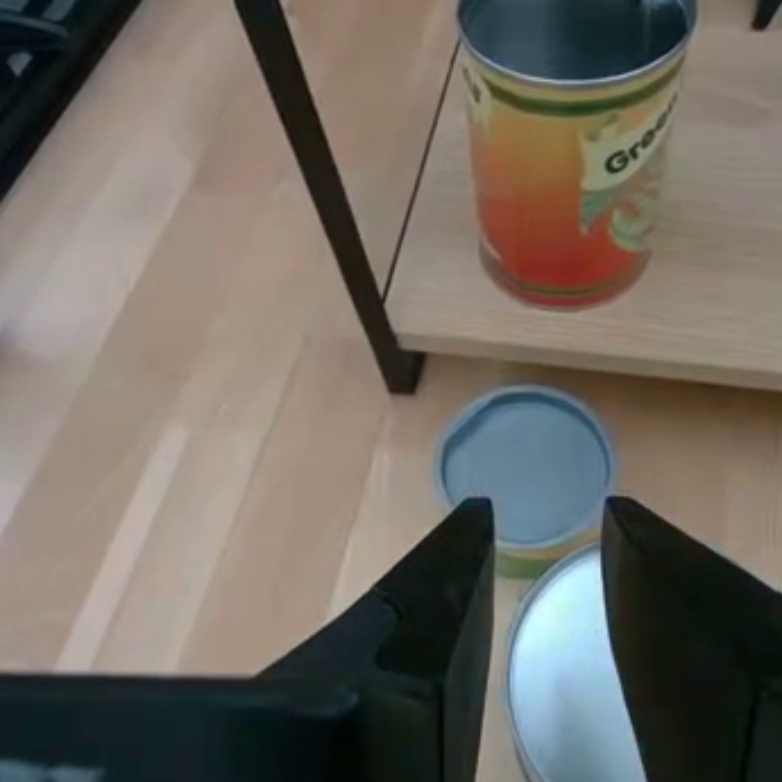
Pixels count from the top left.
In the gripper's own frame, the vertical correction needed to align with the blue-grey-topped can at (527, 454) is 2 inches down.
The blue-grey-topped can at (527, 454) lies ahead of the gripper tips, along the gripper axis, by 6 inches.
